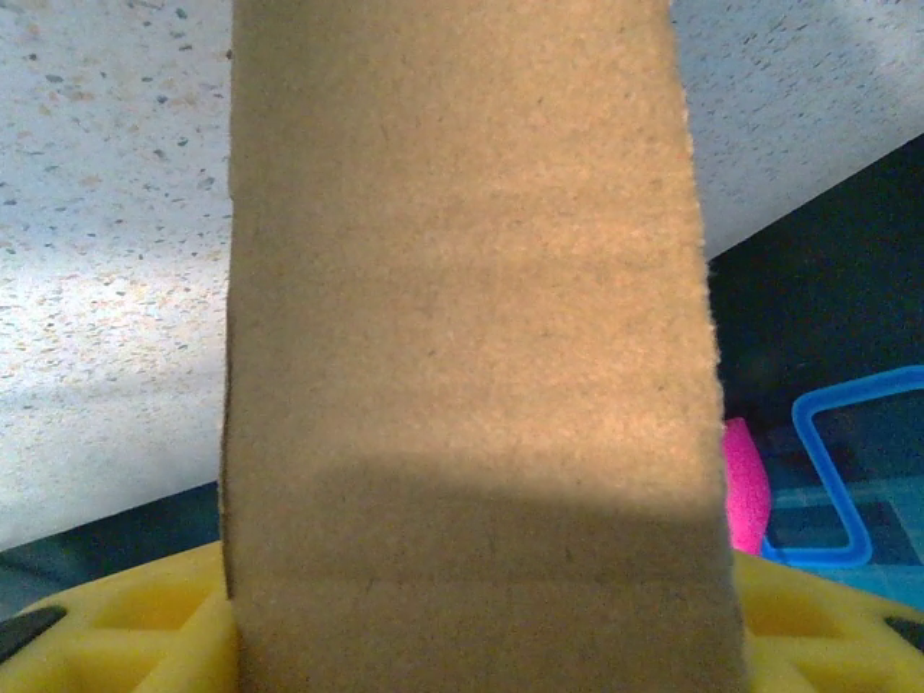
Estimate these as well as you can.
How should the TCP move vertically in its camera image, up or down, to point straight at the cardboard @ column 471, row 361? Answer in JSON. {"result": "up"}
